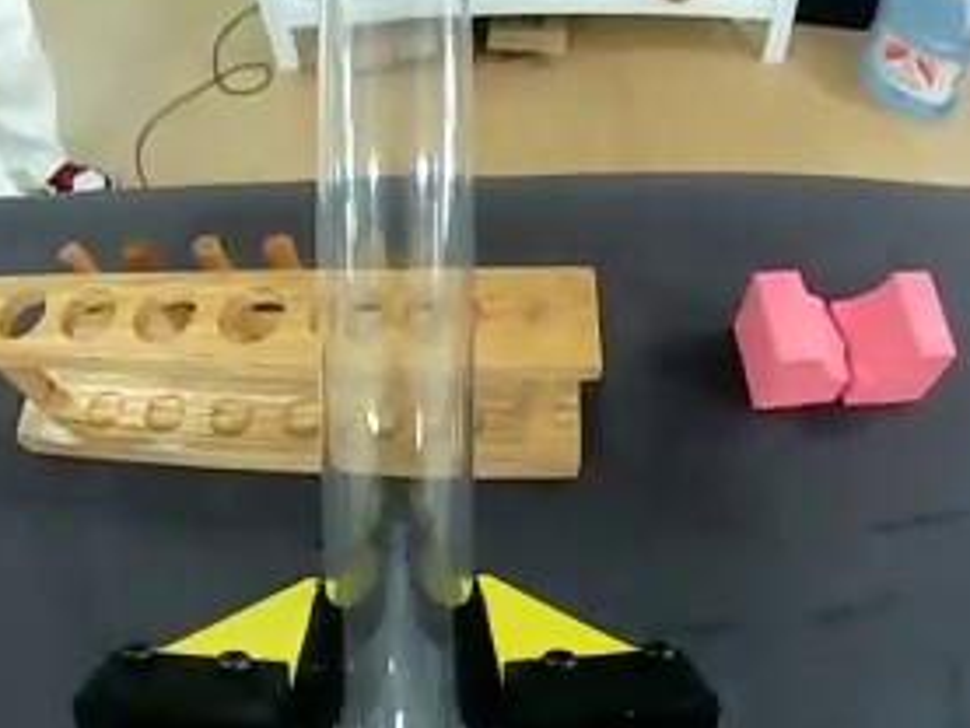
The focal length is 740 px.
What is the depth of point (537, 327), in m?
0.21
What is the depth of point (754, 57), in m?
1.52
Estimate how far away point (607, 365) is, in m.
0.30
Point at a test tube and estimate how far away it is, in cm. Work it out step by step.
Location: (390, 26)
Edge pixels: (323, 409), (470, 409)
Span in pixels = 470 - 323 = 147 px
Actual span ~ 1.8 cm
Distance = focal length * actual span / span in pixels = 740 * 1.8 / 147 = 9.1 cm
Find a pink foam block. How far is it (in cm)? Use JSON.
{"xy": [789, 341], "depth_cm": 25.3}
